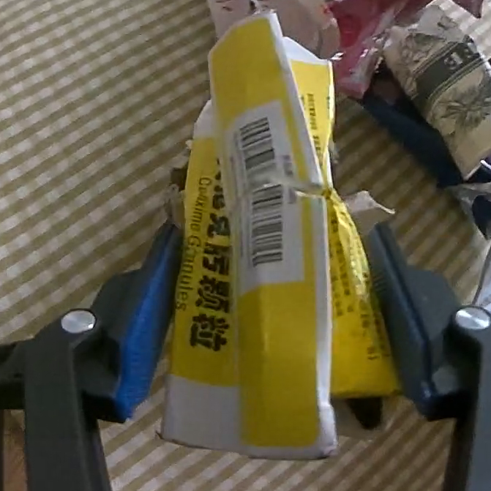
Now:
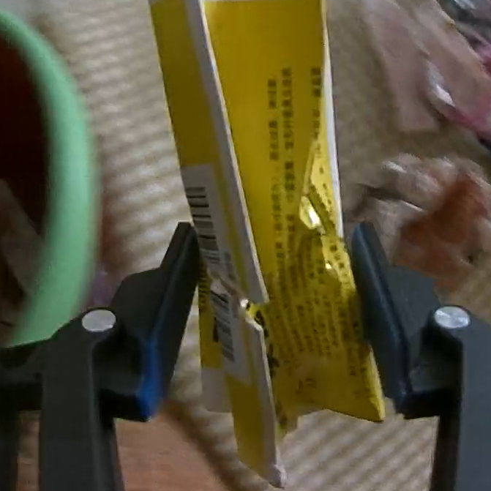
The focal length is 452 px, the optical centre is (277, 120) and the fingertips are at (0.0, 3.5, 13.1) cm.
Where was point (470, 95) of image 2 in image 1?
[319, 44]
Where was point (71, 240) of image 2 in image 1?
out of view
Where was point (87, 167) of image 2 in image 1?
out of view
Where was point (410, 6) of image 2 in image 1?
out of view
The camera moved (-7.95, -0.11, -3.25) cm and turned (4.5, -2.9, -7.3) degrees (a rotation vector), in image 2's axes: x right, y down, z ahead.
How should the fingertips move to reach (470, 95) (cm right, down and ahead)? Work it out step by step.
Same point in image 1: (319, 44)
Lens distortion: too large to triangulate
Depth by eye ≈ 24.8 cm
Right of the camera ≈ 11.3 cm
Down from the camera ≈ -1.4 cm
Offset = (right, down, depth) - fingertips = (11.3, -1.4, 24.8) - (0.0, 3.5, 13.1) = (11.3, -4.9, 11.7) cm
If I closed now, would that point be between the fingertips? no
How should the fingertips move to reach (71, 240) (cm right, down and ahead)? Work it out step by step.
Same point in image 1: out of view, so can't triangulate
Depth by eye ≈ 15.8 cm
Right of the camera ≈ -8.0 cm
Down from the camera ≈ 4.7 cm
Offset = (right, down, depth) - fingertips = (-8.0, 4.7, 15.8) - (0.0, 3.5, 13.1) = (-8.0, 1.2, 2.7) cm
If I closed now, would that point be between the fingertips? no
